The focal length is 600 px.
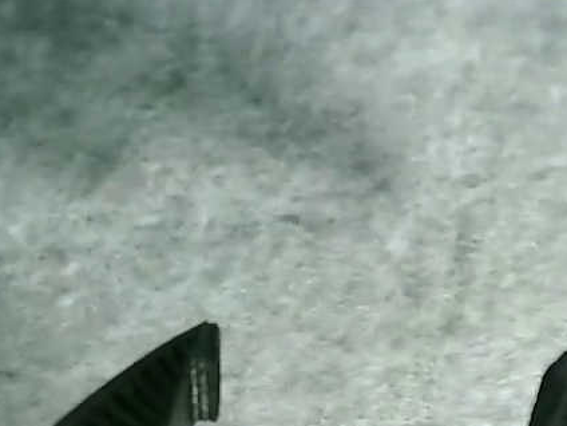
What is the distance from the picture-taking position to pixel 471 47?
0.430ft

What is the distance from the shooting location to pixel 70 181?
0.473ft

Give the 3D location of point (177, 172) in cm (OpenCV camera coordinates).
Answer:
(-2.5, -1.0, 14.4)

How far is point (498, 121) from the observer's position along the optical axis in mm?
139

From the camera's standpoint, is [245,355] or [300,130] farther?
[245,355]

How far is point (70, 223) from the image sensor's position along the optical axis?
0.150 m

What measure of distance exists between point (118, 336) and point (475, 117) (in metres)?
0.110

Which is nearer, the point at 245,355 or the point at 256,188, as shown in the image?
the point at 256,188

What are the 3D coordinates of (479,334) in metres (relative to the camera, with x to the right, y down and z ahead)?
(0.054, 0.034, 0.168)

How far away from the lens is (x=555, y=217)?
151mm

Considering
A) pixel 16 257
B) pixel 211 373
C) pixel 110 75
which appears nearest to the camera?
pixel 211 373

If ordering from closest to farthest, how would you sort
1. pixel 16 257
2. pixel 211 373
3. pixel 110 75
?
pixel 211 373, pixel 110 75, pixel 16 257

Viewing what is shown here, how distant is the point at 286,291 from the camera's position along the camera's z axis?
16.1 cm

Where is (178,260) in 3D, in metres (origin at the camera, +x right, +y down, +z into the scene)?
(-0.027, 0.012, 0.155)

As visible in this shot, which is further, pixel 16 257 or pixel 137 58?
pixel 16 257

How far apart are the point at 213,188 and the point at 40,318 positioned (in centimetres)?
6.3

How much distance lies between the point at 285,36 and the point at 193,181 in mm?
40

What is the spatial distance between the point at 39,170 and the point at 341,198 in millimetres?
73

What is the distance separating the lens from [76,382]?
6.92 inches

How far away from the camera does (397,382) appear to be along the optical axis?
0.177 metres

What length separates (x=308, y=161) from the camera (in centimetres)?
14.3

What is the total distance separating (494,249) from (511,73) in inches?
1.78
